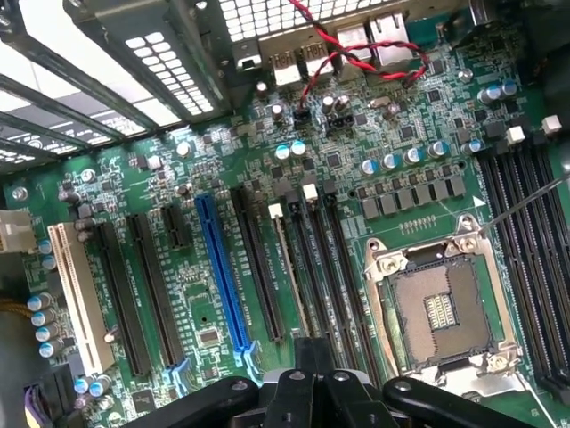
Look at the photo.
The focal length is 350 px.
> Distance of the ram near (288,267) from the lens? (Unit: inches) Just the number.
8.0
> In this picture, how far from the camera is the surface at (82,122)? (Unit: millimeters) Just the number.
165
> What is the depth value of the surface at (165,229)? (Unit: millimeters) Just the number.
206
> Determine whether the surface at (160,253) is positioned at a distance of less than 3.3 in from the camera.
No
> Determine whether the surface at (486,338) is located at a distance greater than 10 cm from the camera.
Yes
